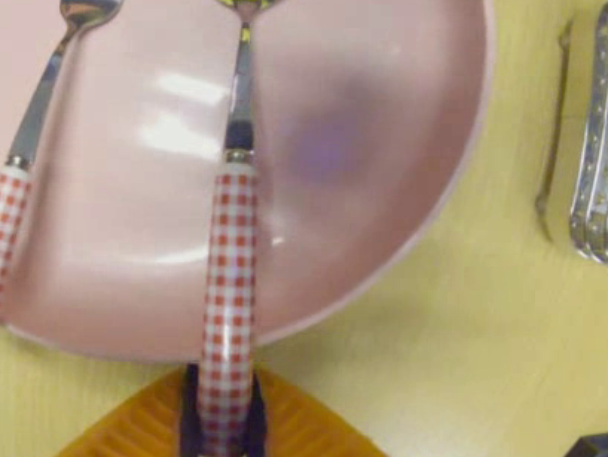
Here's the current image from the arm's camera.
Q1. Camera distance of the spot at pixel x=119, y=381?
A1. 149 mm.

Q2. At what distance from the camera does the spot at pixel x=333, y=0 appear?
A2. 125 mm.

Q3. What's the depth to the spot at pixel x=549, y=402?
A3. 182 mm.

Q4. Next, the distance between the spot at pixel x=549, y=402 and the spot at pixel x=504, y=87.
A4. 155 mm.

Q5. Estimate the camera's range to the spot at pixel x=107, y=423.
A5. 104 mm.

